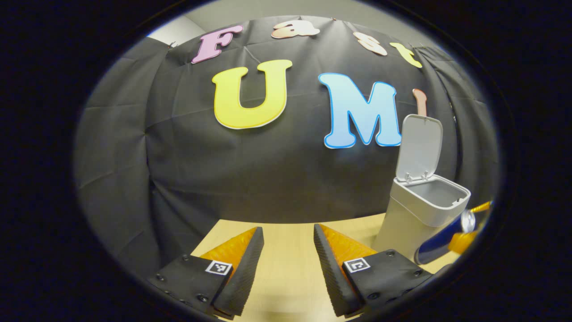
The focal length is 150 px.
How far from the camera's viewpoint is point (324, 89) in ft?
1.508

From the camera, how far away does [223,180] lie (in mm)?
561

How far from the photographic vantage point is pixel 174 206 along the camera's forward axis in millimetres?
607

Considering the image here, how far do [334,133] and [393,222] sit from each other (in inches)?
15.19

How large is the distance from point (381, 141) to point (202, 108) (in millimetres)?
768

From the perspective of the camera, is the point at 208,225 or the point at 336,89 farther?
the point at 208,225

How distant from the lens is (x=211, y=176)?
559mm

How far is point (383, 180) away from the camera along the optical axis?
1.830ft

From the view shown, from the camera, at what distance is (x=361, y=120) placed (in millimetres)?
469

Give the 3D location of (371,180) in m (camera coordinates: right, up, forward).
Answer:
(0.374, -0.075, 0.554)

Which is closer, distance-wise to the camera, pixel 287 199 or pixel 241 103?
pixel 241 103

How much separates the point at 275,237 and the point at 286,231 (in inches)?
2.28

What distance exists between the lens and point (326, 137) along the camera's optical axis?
489 mm

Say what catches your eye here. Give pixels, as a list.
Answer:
- can [447, 237]
- bin [420, 210]
- table [286, 277]

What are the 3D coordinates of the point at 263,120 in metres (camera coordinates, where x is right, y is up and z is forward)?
(-0.086, 0.190, 0.496)

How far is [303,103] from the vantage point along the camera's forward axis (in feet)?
1.571

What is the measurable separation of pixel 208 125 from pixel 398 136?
0.816 metres

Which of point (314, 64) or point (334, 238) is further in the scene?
point (314, 64)
